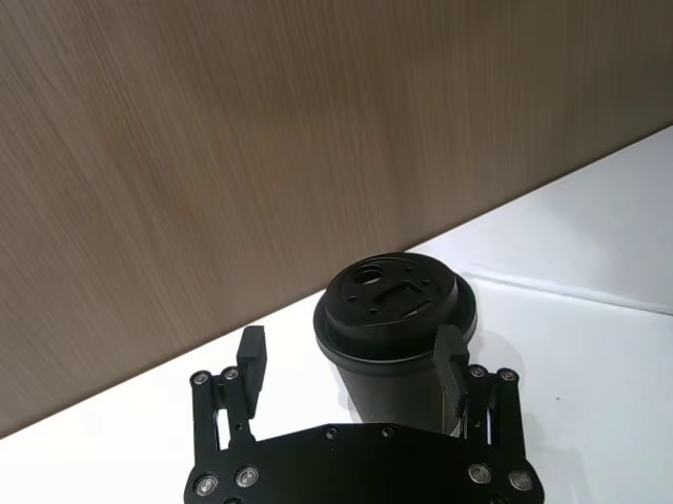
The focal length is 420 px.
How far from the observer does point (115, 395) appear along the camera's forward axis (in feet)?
1.17

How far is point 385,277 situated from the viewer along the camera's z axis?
0.21 m

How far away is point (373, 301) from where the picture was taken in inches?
7.90

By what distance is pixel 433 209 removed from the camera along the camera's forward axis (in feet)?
1.50

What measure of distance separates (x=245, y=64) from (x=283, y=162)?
83 mm

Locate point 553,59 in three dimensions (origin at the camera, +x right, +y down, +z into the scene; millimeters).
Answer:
(239, -214, 450)

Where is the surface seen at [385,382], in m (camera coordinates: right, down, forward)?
(0.023, 0.060, 0.194)

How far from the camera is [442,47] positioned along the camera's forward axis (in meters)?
0.39

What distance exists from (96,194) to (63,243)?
0.04 metres

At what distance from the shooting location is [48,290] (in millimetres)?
318

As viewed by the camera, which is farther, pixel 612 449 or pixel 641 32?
pixel 641 32

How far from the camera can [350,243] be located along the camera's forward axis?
16.83 inches

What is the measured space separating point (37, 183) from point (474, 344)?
1.079ft

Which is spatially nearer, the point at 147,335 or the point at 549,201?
the point at 147,335

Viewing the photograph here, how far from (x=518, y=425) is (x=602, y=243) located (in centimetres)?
32.4

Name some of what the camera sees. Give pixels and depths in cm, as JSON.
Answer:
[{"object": "cup", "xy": [394, 305], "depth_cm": 19.6}]

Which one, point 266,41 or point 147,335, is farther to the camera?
point 147,335

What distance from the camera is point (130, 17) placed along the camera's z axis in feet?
0.90
